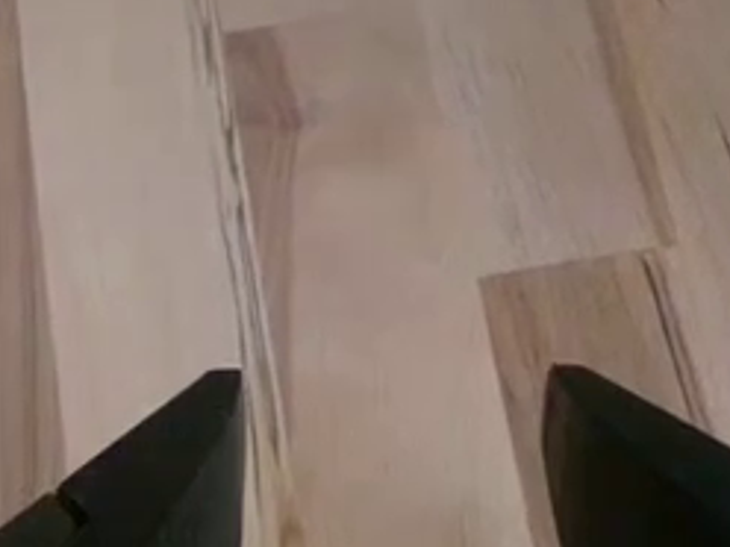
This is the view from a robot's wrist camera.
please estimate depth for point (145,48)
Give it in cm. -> The depth is 21 cm.
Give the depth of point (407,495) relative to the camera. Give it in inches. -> It's roughly 8 in from the lens.
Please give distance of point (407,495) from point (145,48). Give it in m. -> Best guess: 0.11 m.
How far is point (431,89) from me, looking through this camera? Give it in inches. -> Roughly 8 in.
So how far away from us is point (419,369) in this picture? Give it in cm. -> It's roughly 20 cm from the lens.
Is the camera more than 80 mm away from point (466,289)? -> yes
